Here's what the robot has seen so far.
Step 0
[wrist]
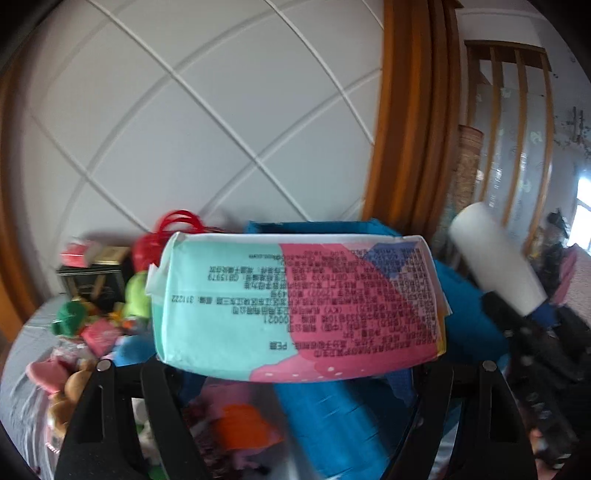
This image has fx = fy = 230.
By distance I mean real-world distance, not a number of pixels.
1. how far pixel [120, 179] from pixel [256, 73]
They're about 560 millimeters apart.
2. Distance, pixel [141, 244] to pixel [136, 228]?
About 140 millimeters, straight-line.
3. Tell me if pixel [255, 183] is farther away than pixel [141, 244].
Yes.
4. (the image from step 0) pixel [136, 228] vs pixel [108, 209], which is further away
My answer is pixel [136, 228].
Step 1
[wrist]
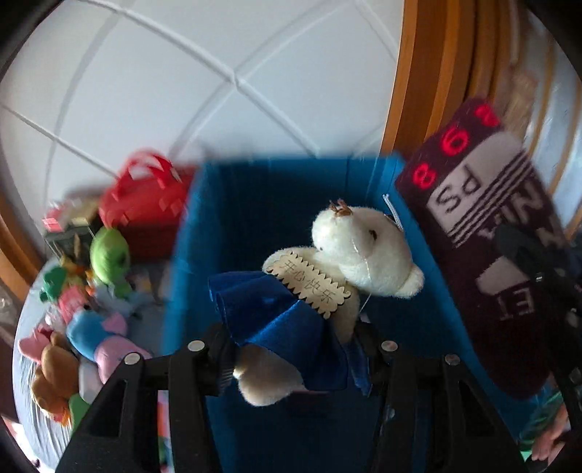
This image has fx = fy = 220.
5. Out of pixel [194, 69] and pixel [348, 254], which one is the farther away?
Pixel [194, 69] sits farther back.
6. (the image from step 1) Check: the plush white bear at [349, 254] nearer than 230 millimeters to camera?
Yes.
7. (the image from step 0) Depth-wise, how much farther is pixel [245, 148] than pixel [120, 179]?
Close to 194 millimeters.
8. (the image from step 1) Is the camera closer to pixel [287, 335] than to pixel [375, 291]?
Yes.
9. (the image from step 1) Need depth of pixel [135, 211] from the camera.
Close to 439 millimeters.
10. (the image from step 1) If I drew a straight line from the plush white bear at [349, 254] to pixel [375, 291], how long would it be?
It comes to 26 millimeters.
